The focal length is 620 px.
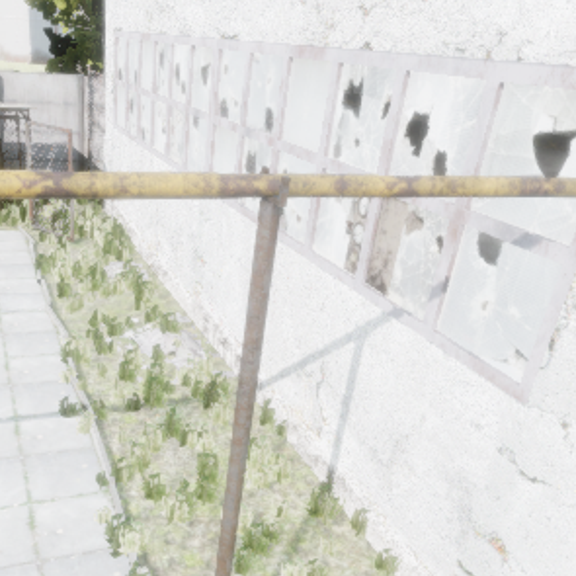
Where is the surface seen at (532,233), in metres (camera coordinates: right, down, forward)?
(1.90, -0.38, 5.47)

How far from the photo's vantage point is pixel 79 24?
24.0 m

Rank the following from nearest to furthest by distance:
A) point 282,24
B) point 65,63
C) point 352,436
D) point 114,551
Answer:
point 114,551 < point 352,436 < point 282,24 < point 65,63

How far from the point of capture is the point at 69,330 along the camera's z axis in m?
11.6

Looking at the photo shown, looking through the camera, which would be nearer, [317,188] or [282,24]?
[317,188]

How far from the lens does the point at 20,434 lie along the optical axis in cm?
827

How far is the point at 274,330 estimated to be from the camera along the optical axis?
950 cm

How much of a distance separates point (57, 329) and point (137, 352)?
2223 mm

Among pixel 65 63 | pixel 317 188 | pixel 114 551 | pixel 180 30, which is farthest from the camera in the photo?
pixel 65 63

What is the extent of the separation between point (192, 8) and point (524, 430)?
9.89m

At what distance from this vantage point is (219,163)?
848 inches

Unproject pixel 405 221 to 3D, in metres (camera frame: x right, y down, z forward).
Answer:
(1.16, -0.63, 6.92)

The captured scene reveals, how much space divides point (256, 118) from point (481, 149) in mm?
16511

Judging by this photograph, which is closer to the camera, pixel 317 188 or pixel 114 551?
pixel 317 188

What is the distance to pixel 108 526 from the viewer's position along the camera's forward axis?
648 cm

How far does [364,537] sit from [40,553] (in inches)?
151

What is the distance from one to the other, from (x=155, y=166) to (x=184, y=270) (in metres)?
3.04

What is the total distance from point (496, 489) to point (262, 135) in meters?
6.15

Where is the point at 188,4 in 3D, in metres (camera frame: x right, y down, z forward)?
(-1.96, -5.15, 12.28)

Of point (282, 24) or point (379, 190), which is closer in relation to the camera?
point (379, 190)

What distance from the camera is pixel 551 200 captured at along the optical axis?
12.3 m

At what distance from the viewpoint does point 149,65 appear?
19.5 m

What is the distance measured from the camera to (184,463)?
8.26 metres
